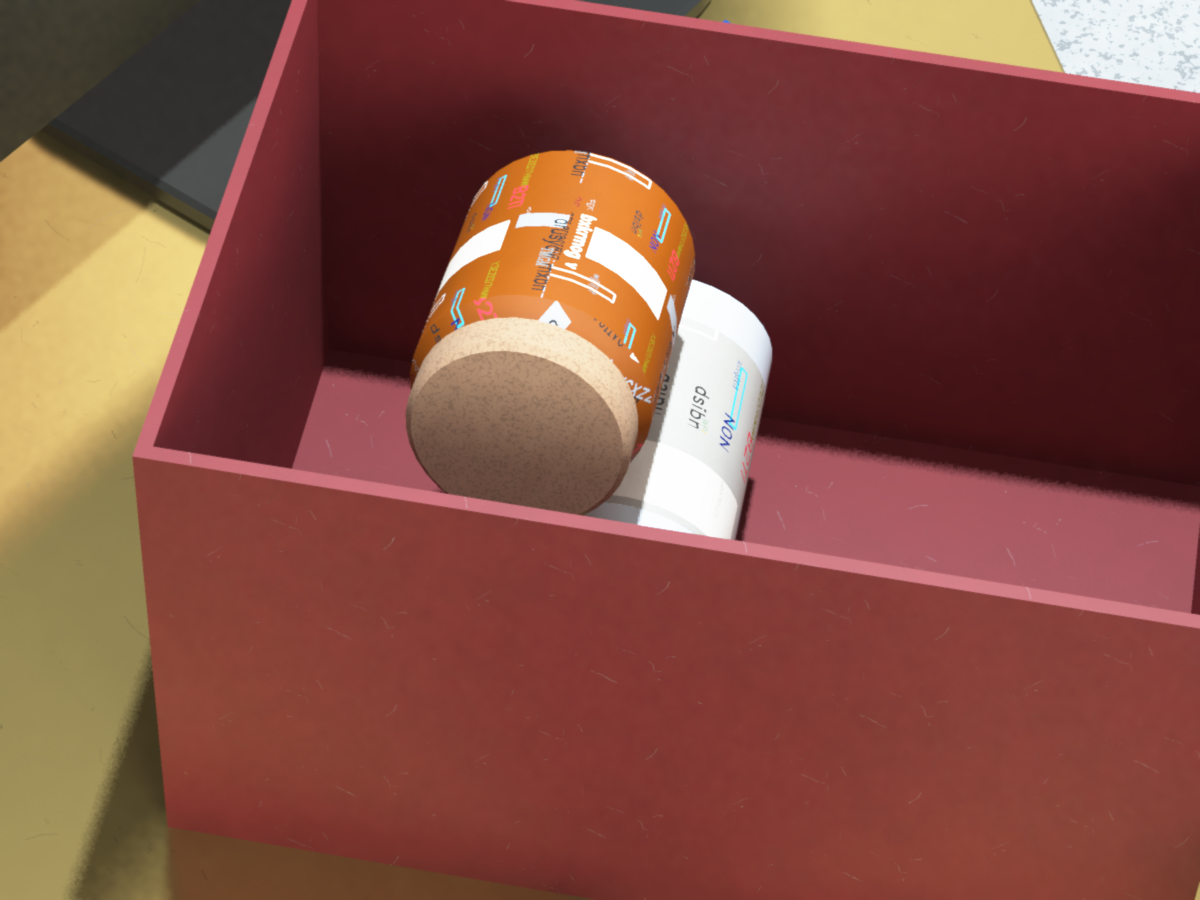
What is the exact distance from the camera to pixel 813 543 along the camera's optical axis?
1.19 meters

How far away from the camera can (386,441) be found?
47.54 inches

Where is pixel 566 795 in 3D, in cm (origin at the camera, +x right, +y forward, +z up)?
(-1.0, 106.0, -9.9)

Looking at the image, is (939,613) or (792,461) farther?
(792,461)

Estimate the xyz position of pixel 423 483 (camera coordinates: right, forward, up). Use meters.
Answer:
(-0.057, 1.196, -0.011)

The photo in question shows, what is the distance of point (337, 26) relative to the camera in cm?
112.2

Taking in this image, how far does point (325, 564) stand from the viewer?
100.0 centimetres

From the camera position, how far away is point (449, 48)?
112.0 cm

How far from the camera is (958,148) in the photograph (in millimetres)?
1113

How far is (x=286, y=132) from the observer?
1099 millimetres

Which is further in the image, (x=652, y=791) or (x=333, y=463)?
(x=333, y=463)

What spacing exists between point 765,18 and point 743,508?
236 millimetres

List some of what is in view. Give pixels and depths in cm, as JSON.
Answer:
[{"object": "jar", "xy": [550, 334], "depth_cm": 102.1}]

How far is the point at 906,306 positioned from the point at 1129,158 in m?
0.10

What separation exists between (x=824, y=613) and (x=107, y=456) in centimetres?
31.7

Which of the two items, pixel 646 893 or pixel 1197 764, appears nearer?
pixel 1197 764

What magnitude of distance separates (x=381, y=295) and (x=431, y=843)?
0.672ft

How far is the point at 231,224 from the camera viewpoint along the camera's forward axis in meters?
1.04
